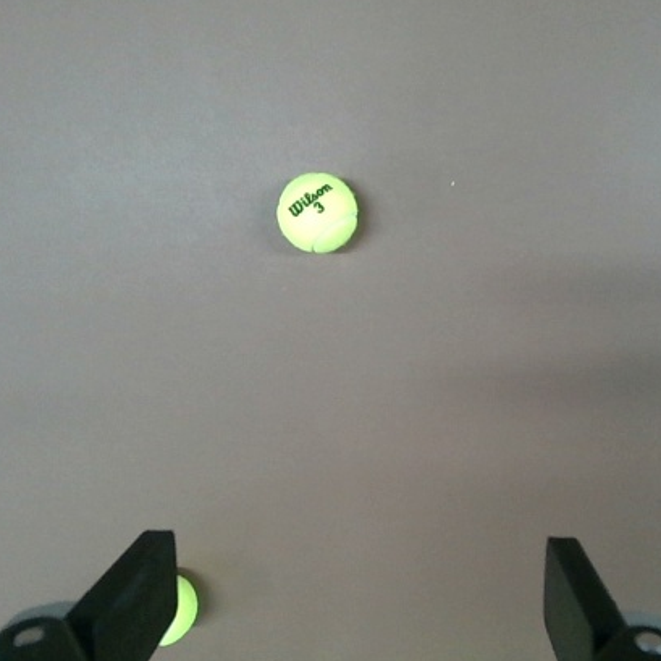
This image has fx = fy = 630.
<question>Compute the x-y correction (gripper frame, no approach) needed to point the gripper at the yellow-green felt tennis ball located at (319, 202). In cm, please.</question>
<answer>left: 5.8, then up: 14.0</answer>
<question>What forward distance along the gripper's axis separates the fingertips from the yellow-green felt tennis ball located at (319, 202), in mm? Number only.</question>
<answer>364</answer>
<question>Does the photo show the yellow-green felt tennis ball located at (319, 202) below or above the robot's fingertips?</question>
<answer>above</answer>
